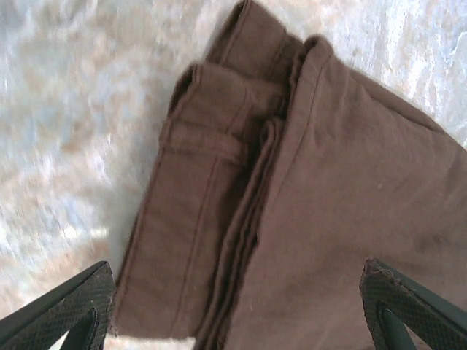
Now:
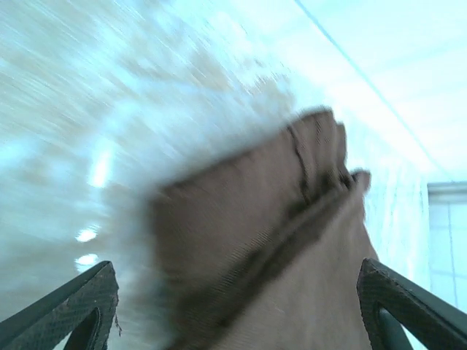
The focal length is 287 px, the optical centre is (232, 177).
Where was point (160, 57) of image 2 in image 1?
out of view
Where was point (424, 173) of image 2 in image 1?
out of view
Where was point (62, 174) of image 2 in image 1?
out of view
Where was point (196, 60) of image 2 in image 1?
out of view
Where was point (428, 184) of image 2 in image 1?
out of view
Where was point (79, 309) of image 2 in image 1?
on the gripper
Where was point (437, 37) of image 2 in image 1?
out of view
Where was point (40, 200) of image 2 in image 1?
out of view
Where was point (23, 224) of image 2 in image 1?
out of view
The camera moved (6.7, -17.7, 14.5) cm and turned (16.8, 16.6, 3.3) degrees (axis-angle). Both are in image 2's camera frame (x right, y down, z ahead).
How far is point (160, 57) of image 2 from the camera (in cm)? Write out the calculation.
In image 1: out of view, so can't triangulate
Depth by eye: about 14.3 cm
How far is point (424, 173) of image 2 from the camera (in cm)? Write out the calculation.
In image 1: out of view, so can't triangulate
Depth by eye: about 49.2 cm
